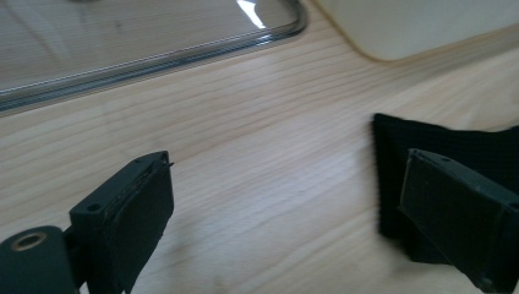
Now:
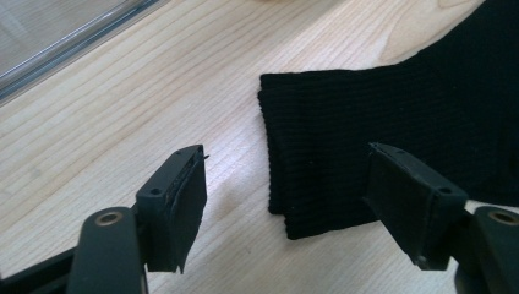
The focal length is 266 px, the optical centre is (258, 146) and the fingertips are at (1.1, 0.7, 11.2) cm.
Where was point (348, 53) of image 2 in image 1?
[442, 117]
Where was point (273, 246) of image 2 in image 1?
[383, 269]
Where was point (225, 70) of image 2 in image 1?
[338, 103]
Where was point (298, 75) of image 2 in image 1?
[403, 121]
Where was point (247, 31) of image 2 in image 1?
[357, 79]
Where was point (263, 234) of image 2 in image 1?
[373, 254]
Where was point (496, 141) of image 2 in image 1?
out of view
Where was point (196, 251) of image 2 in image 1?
[300, 257]
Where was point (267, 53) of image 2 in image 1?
[374, 99]
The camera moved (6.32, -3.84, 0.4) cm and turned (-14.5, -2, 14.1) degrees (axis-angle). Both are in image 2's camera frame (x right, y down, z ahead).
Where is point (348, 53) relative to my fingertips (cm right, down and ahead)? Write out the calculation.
Match in image 1: (442, 117)
Lens distortion: small
With the camera's turn undone = (442, 117) rotated by (14.5, 2, -14.1) degrees = (450, -8)
Shift in x = 450 − 348 = 102 px
Pixels from centre = 450 − 258 = 192 px
Depth = (focal length × move right − pixels from centre × move ahead) / shift = (266 × 6.32 − 192 × 0.4) / 102 = (1681.12 − 76.8) / 102 = 1604.32 / 102 = 15.7 cm
Right of the camera = (x − centre x) × depth / focal length = (348 − 258) × 15.7 / 266 = 5.3 cm
Down from the camera = (y − centre y) × depth / focal length = (53 − 146) × 15.7 / 266 = -5.5 cm
From the fingertips = (right, down, depth) − fingertips = (5.3, -5.5, 15.7) − (1.1, 0.7, 11.2) = (4.2, -6.2, 4.5) cm
Is that point where the fingertips would close? no
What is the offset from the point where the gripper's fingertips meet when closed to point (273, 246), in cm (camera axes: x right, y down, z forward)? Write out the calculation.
Match in image 1: (383, 269)
Lens distortion: small
With the camera's turn undone = (383, 269) rotated by (14.5, 2, -14.1) degrees = (403, 164)
Shift in x = 403 − 273 = 130 px
Pixels from centre = 403 − 258 = 145 px
Depth = (focal length × move right − pixels from centre × move ahead) / shift = (266 × 6.32 − 145 × 0.4) / 130 = (1681.12 − 58) / 130 = 1623.12 / 130 = 12.5 cm
Right of the camera = (x − centre x) × depth / focal length = (273 − 258) × 12.5 / 266 = 0.7 cm
Down from the camera = (y − centre y) × depth / focal length = (246 − 146) × 12.5 / 266 = 4.7 cm
From the fingertips = (right, down, depth) − fingertips = (0.7, 4.7, 12.5) − (1.1, 0.7, 11.2) = (-0.4, 4.0, 1.3) cm
Is that point where the fingertips would close? no
